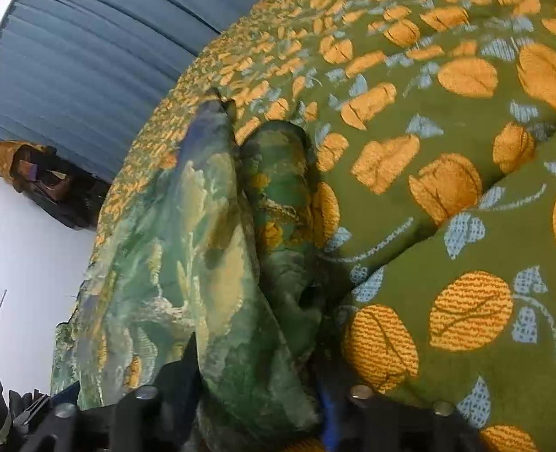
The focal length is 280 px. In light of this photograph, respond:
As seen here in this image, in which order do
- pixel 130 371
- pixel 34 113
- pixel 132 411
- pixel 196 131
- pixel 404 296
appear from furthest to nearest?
1. pixel 34 113
2. pixel 196 131
3. pixel 130 371
4. pixel 404 296
5. pixel 132 411

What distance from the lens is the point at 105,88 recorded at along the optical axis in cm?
180.2

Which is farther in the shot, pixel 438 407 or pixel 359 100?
pixel 359 100

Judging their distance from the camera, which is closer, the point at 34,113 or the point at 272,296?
the point at 272,296

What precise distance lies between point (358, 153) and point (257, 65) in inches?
15.94

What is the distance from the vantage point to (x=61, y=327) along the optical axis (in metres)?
0.403

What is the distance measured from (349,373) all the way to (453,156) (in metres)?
0.097

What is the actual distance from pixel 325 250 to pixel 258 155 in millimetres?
66

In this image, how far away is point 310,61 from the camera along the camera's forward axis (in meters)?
0.282

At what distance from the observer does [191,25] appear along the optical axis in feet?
5.557

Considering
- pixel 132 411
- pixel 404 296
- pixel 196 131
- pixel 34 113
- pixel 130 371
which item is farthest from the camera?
pixel 34 113

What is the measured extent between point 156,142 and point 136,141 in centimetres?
63.1

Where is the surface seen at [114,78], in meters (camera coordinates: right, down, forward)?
(-1.268, -1.259, 1.778)

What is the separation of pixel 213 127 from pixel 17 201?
263.2 centimetres

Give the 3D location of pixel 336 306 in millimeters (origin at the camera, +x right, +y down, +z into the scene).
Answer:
(26, 34, 118)

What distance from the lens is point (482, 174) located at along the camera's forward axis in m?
0.092

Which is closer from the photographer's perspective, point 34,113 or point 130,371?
point 130,371

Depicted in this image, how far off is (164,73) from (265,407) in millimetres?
2385

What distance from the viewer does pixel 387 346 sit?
0.089 m

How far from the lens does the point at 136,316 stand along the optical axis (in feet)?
0.459

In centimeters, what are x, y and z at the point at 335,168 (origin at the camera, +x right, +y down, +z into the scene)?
(3.4, -3.4, 16.1)

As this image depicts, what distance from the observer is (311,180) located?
173 mm

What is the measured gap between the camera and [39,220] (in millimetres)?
1759
